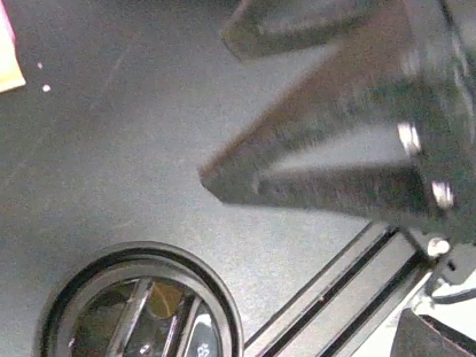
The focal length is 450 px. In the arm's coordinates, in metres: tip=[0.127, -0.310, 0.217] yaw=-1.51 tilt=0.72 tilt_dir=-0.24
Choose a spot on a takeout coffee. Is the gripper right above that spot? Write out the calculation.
Takeout coffee: at (141, 351)
Spot straight below the gripper: (136, 314)
Offset right in the picture ≈ 0.002 m
Offset up in the picture ≈ -0.014 m
Picture right, in the arm's axes = (cos(yaw), sin(yaw)) = (cos(-1.51), sin(-1.51)) = (0.061, -0.998)
Picture up, in the arm's axes = (-sin(yaw), cos(yaw)) = (0.998, 0.061)
Move = offset right × picture right + offset up × picture up = 0.002 × (0.061, -0.998) + (-0.014) × (0.998, 0.061) = (-0.014, -0.003) m
New position = tip + move = (0.127, -0.310) + (-0.014, -0.003) = (0.113, -0.313) m
Distance to move = √((-0.014)² + (-0.003)²) = 0.014 m
Lined up (within 0.02 m)? 0.014 < 0.02, so yes
